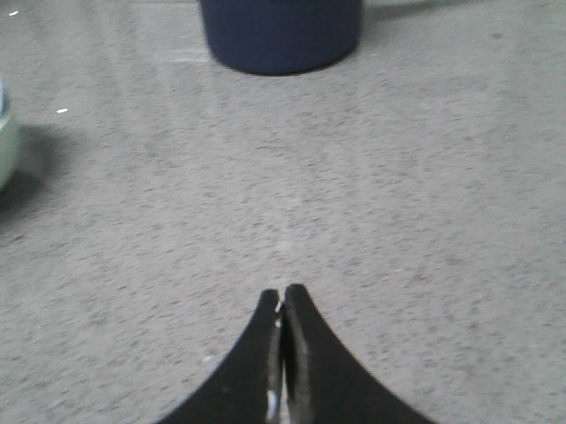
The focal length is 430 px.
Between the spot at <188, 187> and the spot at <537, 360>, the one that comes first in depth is the spot at <537, 360>.
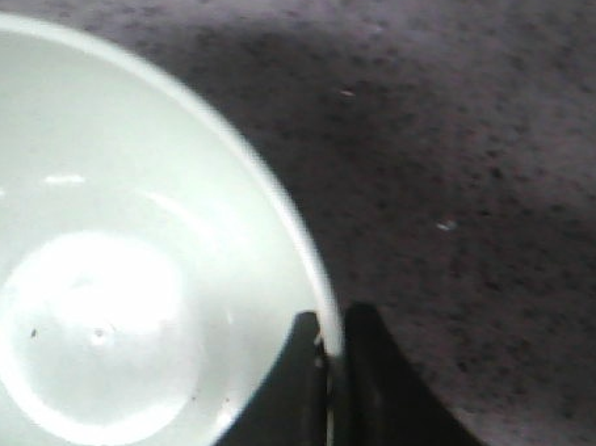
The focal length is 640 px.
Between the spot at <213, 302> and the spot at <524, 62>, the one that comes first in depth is the spot at <213, 302>.
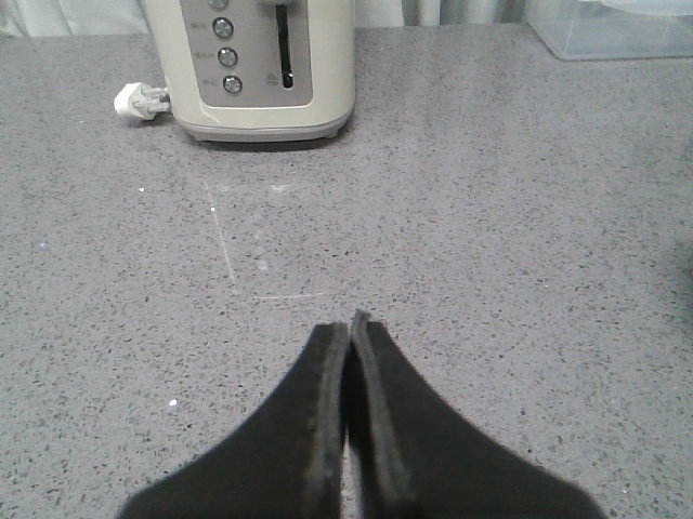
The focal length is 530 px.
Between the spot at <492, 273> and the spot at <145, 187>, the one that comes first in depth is the spot at <492, 273>.
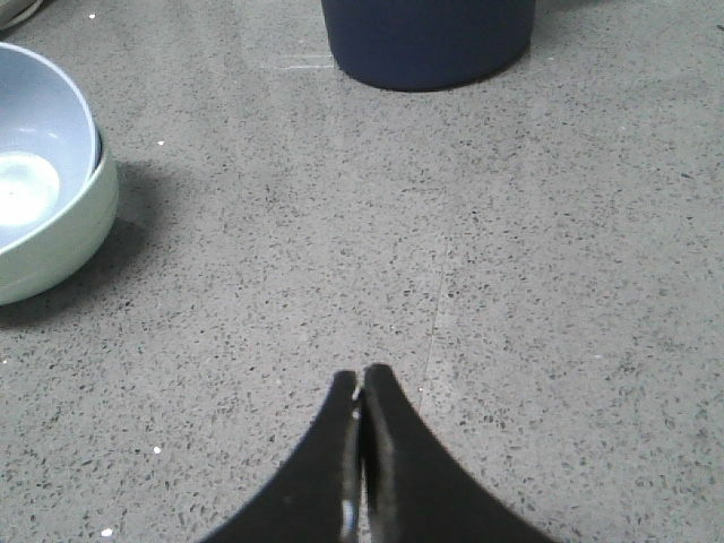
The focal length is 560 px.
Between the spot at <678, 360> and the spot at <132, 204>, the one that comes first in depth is the spot at <678, 360>.
